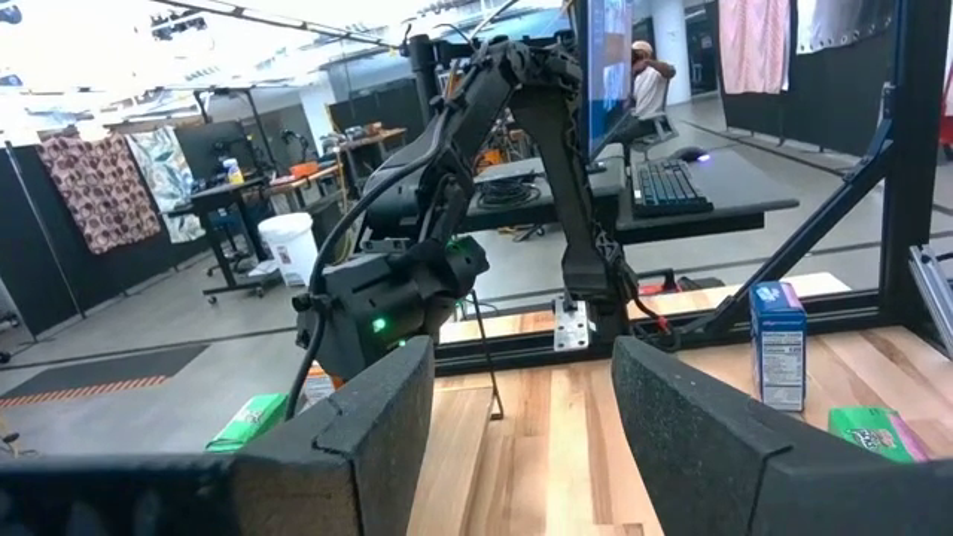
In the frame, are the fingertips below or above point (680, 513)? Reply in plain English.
The fingertips appear above point (680, 513) in the frame.
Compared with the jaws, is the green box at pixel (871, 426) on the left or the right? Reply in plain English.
Right, as far as I can tell.
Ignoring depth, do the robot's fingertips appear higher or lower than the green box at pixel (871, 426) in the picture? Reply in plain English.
In the picture, the robot's fingertips appear higher than the green box at pixel (871, 426).
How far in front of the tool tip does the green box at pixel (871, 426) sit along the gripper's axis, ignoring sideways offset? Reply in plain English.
Approx. 16.8 centimetres.
